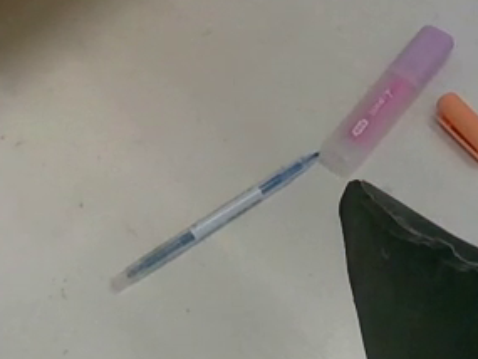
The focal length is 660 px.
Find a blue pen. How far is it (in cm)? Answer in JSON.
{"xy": [233, 208], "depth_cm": 39.2}
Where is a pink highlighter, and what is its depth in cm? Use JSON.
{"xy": [420, 61], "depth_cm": 41.4}
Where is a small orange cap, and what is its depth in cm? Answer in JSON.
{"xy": [457, 119], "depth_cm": 38.9}
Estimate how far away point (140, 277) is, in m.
0.38
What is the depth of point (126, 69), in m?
0.46
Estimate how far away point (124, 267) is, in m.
0.39
